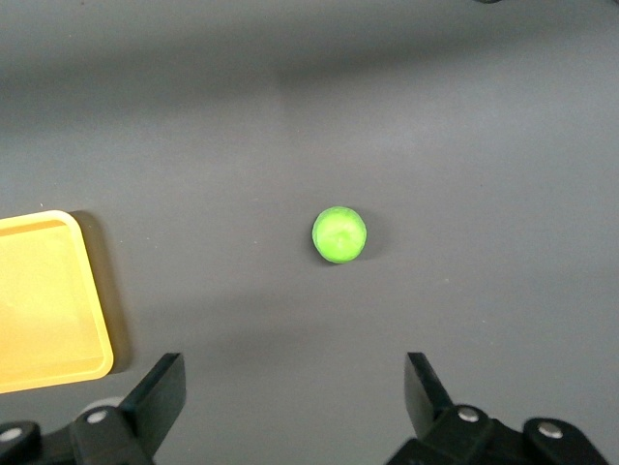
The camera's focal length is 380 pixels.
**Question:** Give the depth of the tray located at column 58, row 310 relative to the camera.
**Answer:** The tray located at column 58, row 310 sits about 59.4 centimeters away.

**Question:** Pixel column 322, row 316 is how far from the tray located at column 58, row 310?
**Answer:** That's roughly 42.3 centimeters.

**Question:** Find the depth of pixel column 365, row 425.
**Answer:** Close to 59.8 centimeters.

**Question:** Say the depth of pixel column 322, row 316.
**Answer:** Roughly 57.7 centimeters.

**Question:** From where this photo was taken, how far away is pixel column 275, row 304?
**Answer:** Its depth is about 57.8 centimeters.

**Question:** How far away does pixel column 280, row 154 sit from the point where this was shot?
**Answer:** Roughly 54.8 centimeters from the viewpoint.

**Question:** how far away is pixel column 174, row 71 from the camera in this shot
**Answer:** 54.0 centimeters, roughly.

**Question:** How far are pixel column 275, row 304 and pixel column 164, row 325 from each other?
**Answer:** Estimated: 18.0 centimeters.

